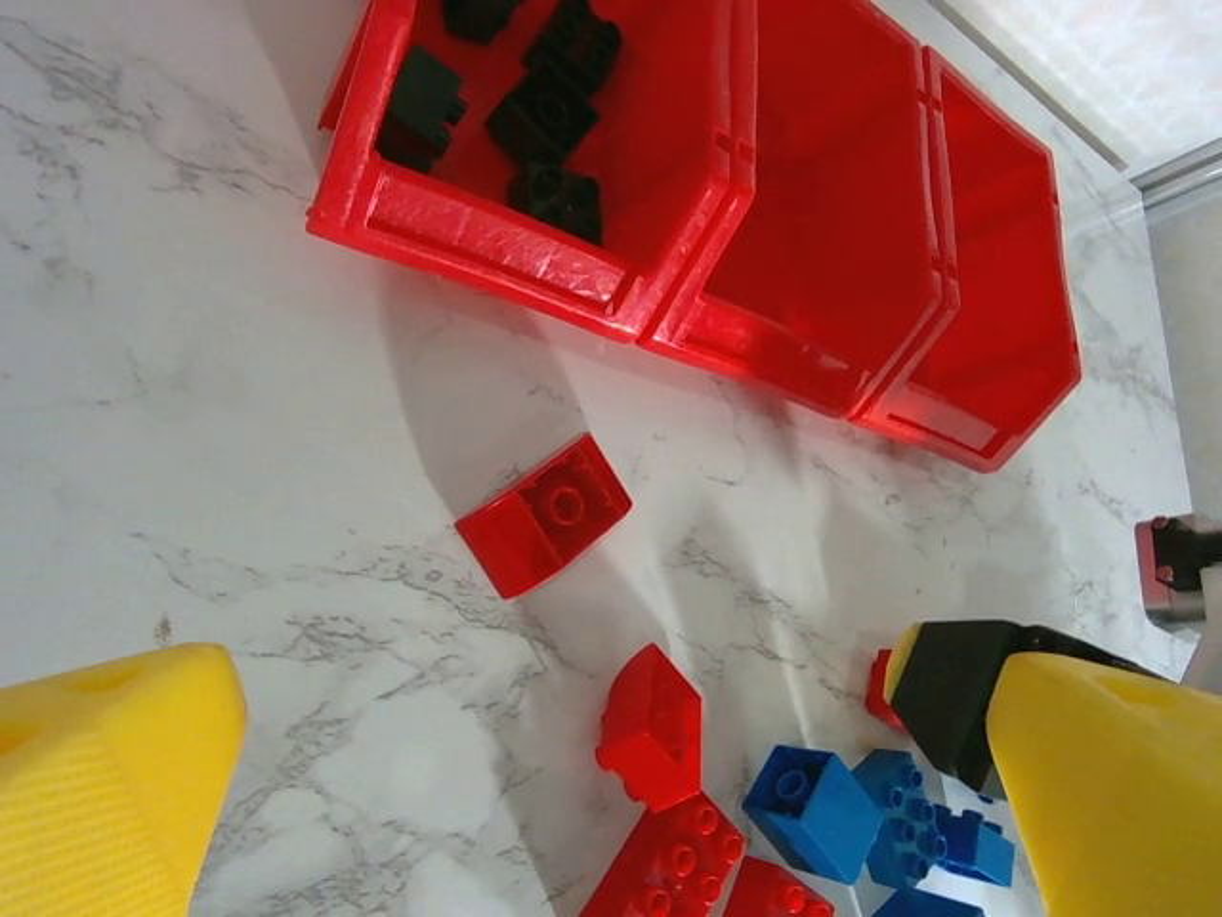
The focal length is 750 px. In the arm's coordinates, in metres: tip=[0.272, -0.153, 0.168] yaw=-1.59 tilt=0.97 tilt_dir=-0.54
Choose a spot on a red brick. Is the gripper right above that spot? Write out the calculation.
Red brick: pixel (653, 726)
Spot straight below the gripper: (303, 671)
Error right in the picture ≈ 0.108 m
Error up in the picture ≈ -0.016 m
Picture right, in the arm's axes = (cos(yaw), sin(yaw)) = (cos(-1.59), sin(-1.59)) = (-0.019, -1.000)
Picture up, in the arm's axes = (-sin(yaw), cos(yaw)) = (1.000, -0.019)
Move = error right · picture right + error up · picture up = 0.108 · (-0.019, -1.000) + (-0.016) · (1.000, -0.019) = (-0.018, -0.108) m
Target = tip + move = (0.272, -0.153) + (-0.018, -0.108) = (0.254, -0.261) m
Length of the move = √((-0.018)² + (-0.108)²) = 0.109 m
Lined up (within 0.02 m)? 0.109 ≥ 0.02, so no
